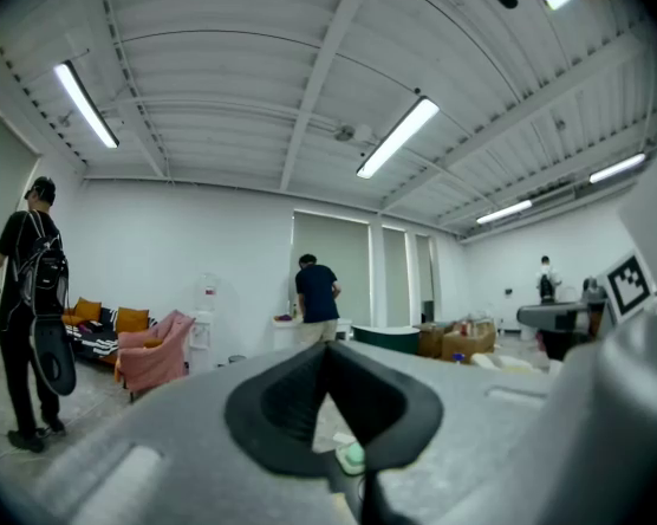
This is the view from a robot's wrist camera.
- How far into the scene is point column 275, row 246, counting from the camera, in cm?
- 245.8cm
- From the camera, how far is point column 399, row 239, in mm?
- 3560mm
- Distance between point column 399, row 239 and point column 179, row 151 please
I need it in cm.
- 400.4cm
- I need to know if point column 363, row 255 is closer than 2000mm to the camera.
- nope
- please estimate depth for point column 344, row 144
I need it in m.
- 1.799m
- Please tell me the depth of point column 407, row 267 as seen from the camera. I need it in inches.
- 137.8in
